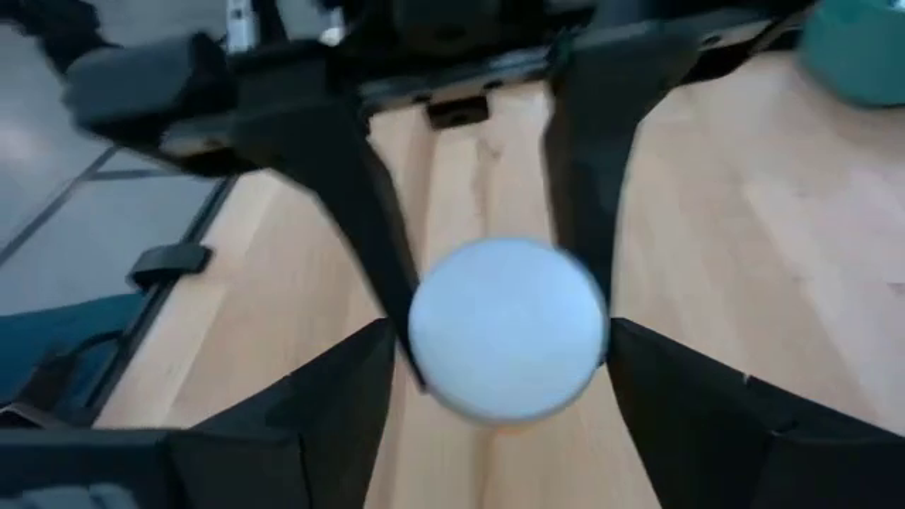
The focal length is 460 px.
[request] What three-part shift, in the hand's frame, reaches the white cap (inches)? Reply in plain English.
[reply] The TCP reaches the white cap after a tool-frame translation of 0.1 inches right, 0.2 inches up and 0.1 inches back.
